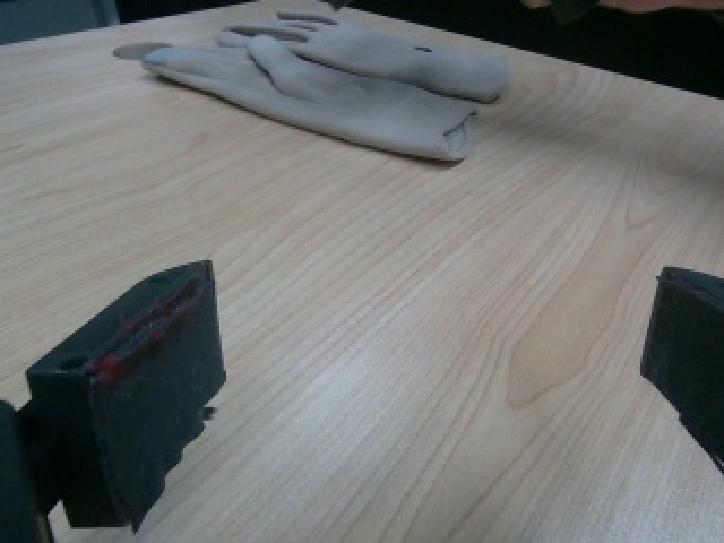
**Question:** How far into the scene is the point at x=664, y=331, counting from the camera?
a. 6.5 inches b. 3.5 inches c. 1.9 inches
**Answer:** b

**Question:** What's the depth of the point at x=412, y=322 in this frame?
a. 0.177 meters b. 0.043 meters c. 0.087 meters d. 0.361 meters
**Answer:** a

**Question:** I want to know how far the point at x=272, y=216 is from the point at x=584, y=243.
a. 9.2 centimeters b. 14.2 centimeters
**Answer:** b

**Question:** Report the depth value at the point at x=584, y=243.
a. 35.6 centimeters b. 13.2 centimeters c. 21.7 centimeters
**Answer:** c

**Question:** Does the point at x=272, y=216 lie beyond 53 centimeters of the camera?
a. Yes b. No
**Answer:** b

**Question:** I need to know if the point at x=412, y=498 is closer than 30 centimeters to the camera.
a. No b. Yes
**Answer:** b

